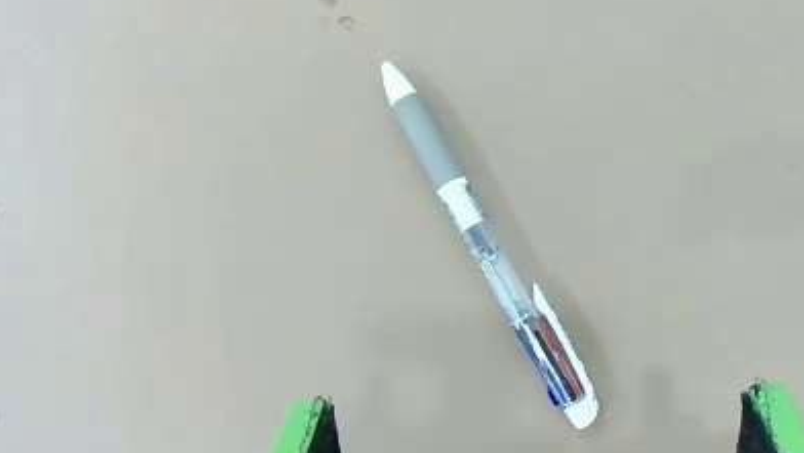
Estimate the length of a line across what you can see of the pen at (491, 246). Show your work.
Real span ≈ 13.9 cm
Opposite edges: (389, 62), (589, 422)
Apparent span = √((589 - 389)² + (422 - 62)²) = 412 px
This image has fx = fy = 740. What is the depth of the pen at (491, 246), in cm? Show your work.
Depth = focal length × real span / apparent span = 740 × 13.9 / 412 = 25.0 cm
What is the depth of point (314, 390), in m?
0.251
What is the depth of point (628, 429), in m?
0.236
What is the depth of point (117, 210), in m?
0.271
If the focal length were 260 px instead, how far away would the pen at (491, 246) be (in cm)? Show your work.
Depth = focal length × real span / apparent span = 260 × 13.9 / 412 = 8.8 cm
